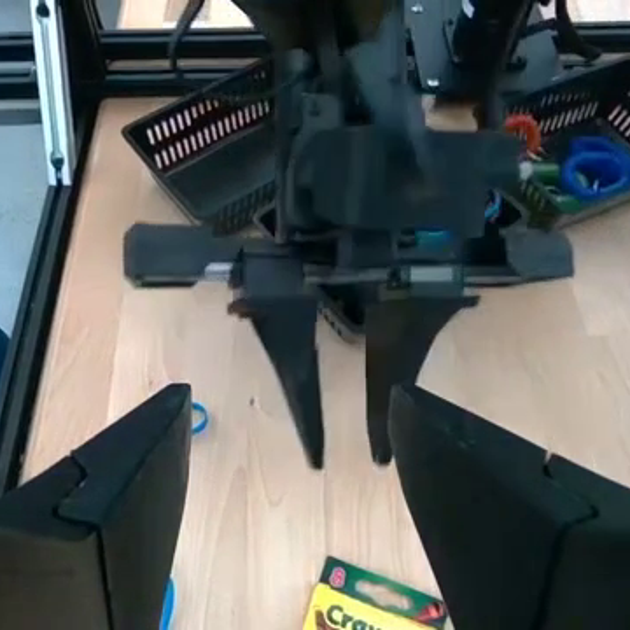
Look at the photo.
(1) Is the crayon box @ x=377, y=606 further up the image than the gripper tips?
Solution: No.
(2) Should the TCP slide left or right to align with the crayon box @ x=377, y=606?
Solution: Confirmed: right.
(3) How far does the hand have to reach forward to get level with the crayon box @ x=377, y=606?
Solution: Close to 13.9 cm.
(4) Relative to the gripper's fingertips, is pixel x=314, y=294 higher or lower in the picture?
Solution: In the picture, pixel x=314, y=294 appears higher than the gripper's fingertips.
